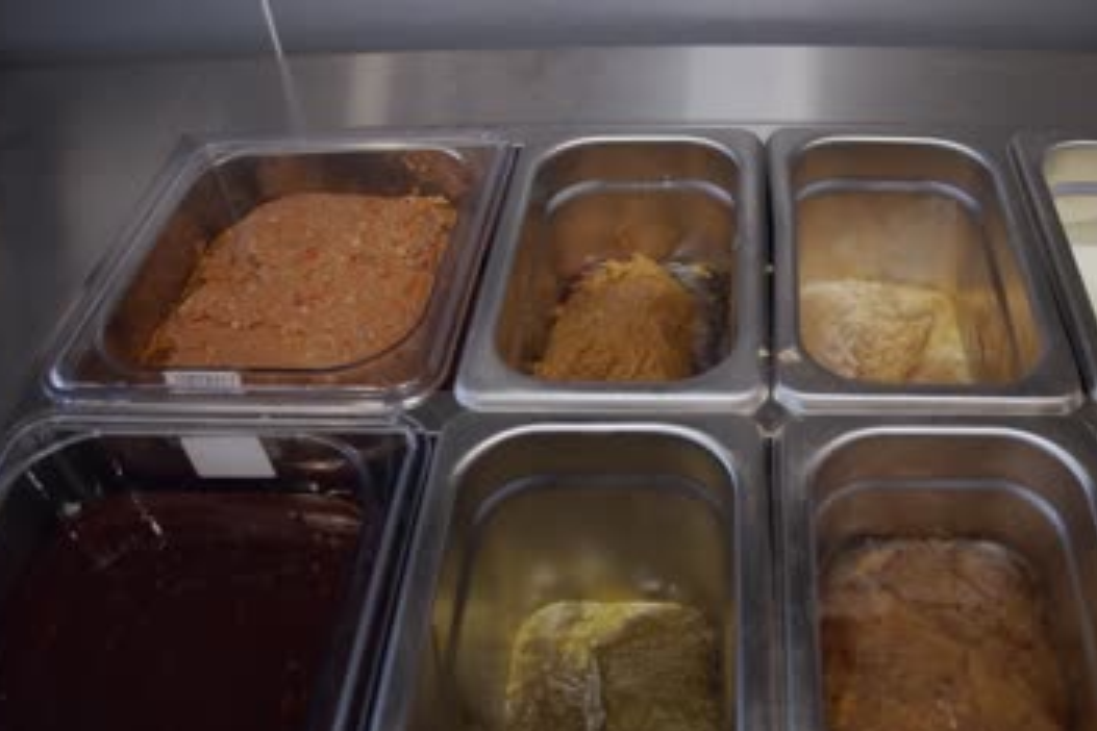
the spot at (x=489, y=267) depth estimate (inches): 21.3
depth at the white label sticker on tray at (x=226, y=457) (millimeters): 492
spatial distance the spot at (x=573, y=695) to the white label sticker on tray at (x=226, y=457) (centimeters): 16.7
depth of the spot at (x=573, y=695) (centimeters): 48.6
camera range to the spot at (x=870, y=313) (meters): 0.596
